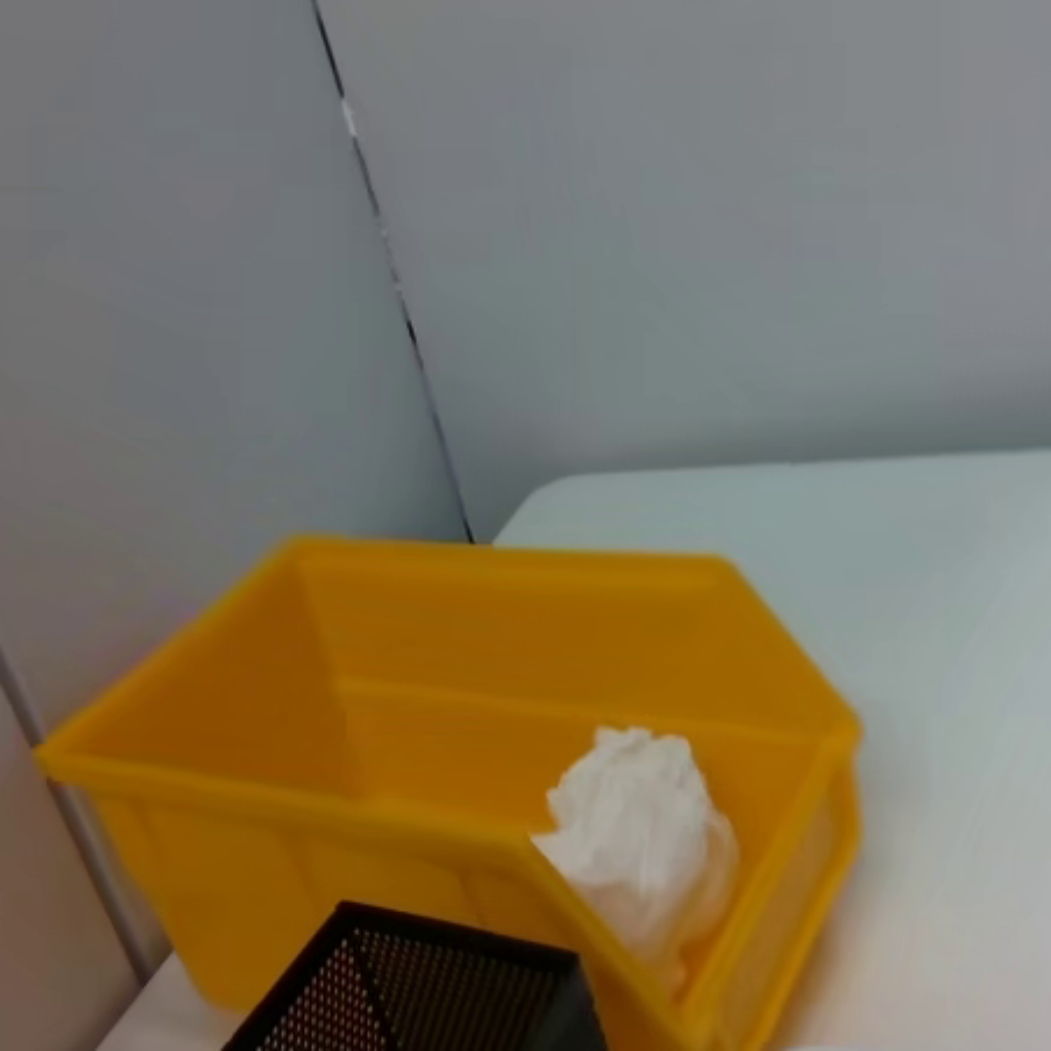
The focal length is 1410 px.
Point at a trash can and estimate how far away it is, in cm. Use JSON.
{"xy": [449, 777], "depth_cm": 54.0}
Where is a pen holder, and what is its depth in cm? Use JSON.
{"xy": [412, 1012], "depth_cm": 36.7}
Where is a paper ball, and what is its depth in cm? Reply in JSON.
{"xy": [638, 826], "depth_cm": 42.7}
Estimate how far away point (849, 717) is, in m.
0.444
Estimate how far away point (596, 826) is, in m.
0.435
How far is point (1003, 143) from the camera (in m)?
0.676
